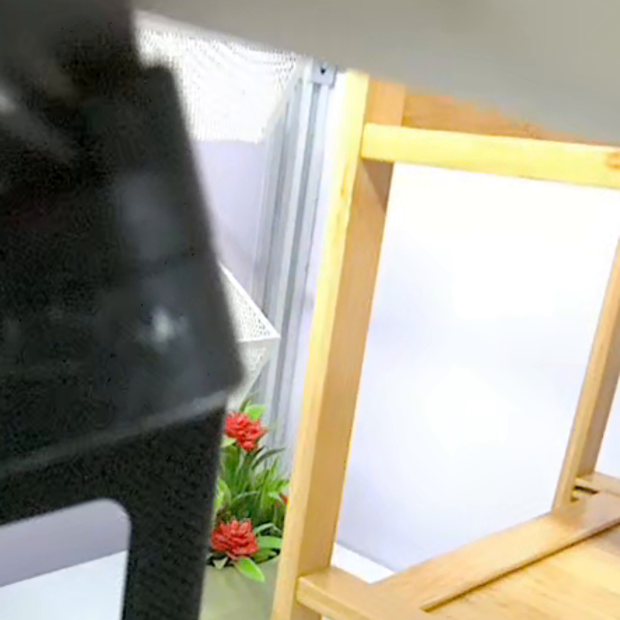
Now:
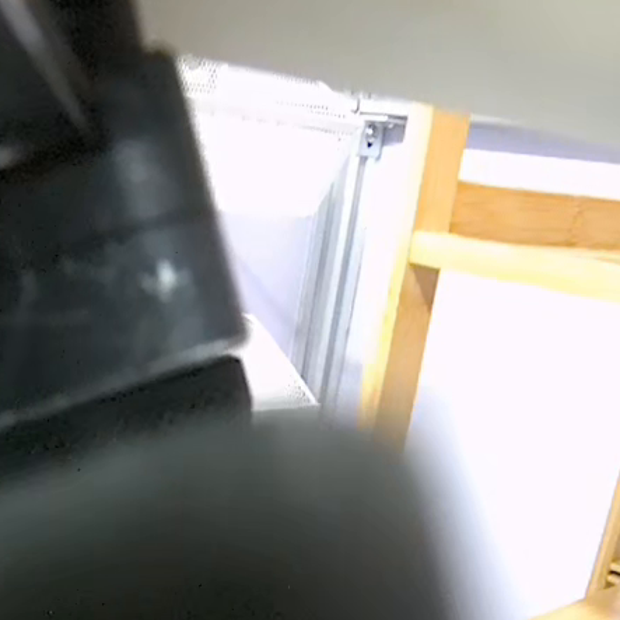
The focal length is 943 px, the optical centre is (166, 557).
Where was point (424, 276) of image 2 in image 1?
[377, 170]
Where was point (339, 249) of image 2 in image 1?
[296, 176]
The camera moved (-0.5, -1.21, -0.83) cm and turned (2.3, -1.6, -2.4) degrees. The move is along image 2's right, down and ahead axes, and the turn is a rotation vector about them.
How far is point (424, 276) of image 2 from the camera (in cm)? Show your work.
In image 1: (377, 170)
Lens distortion: small, but non-square pixels can throw off triangulation
Estimated depth ≈ 29.6 cm
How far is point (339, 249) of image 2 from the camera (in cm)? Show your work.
In image 1: (296, 176)
Lens distortion: small, but non-square pixels can throw off triangulation
Estimated depth ≈ 81.0 cm
